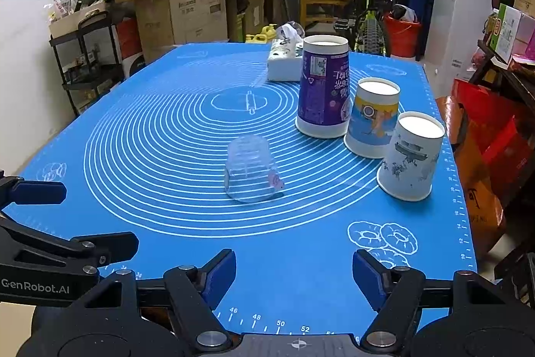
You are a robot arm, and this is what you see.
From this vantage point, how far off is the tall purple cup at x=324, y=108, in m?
Around 0.353 m.
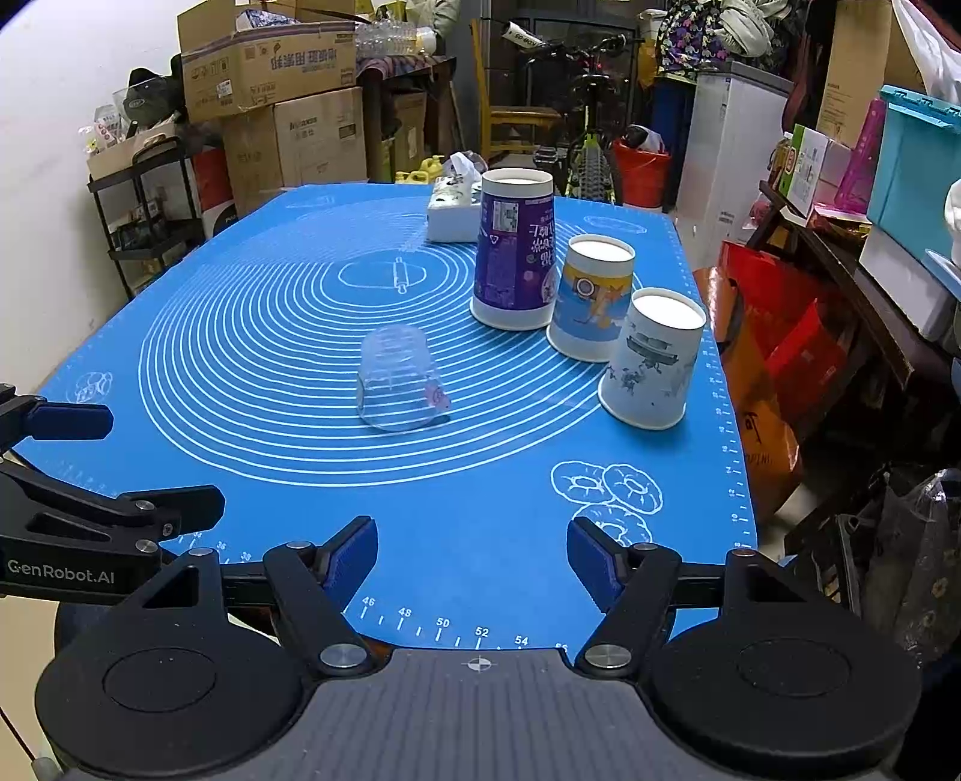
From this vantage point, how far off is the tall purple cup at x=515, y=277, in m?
Around 0.343 m.
